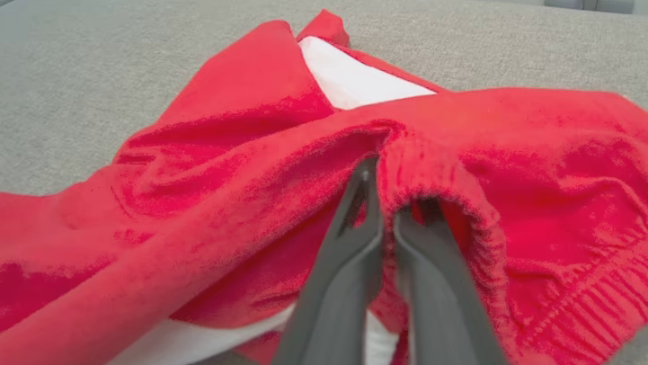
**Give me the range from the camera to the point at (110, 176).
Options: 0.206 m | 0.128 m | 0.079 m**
0.206 m

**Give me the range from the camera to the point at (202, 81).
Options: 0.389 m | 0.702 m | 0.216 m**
0.216 m

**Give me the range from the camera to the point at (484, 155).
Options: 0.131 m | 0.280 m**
0.131 m

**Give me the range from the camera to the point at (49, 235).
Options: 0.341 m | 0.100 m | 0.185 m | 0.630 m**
0.185 m

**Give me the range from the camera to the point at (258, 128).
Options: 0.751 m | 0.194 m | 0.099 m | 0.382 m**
0.194 m

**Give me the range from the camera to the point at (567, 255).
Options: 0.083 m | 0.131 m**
0.131 m

